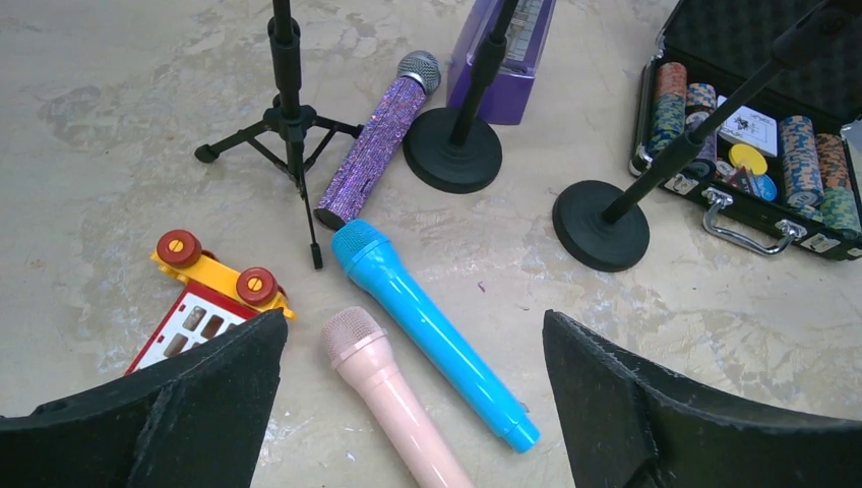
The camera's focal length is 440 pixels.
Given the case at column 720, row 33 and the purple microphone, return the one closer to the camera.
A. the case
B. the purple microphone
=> B.
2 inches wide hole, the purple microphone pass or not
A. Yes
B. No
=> A.
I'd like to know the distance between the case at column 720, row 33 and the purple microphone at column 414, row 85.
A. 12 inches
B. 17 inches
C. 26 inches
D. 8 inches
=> B.
